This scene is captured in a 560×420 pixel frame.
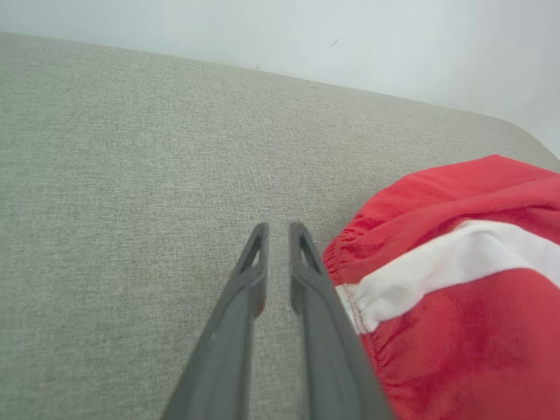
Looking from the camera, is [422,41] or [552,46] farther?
[552,46]

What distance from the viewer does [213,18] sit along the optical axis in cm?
39.0

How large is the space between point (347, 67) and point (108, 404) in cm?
54.7

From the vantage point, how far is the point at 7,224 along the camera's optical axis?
0.417 feet

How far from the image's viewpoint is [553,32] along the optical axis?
54.7 cm

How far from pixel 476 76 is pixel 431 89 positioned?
0.343ft

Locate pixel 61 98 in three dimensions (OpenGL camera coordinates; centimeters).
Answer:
(-14.9, 7.6, -18.6)

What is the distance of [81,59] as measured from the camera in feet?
0.74

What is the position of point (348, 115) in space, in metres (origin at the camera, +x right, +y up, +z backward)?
(0.070, 0.097, -0.295)

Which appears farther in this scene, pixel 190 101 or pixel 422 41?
pixel 422 41

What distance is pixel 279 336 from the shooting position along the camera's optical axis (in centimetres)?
13.9

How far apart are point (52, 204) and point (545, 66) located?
918mm

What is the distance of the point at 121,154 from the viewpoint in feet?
0.56

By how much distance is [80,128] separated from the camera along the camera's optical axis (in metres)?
0.17

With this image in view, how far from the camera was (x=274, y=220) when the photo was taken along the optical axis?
17.6 centimetres

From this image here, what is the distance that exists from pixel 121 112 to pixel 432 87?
0.61 m

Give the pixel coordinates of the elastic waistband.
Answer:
[356, 308]

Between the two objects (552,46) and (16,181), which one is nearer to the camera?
(16,181)
